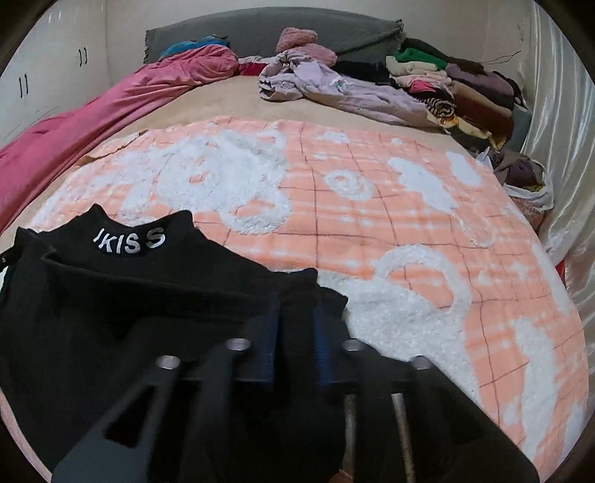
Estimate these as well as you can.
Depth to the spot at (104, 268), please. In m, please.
0.147m.

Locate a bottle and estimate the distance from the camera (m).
Bottle not visible.

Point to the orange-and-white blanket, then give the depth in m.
(372, 230), 0.212m

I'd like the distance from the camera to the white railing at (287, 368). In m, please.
Not in view.

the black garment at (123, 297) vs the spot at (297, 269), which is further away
The spot at (297, 269).

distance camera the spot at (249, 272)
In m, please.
0.160m.

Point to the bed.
(231, 100)

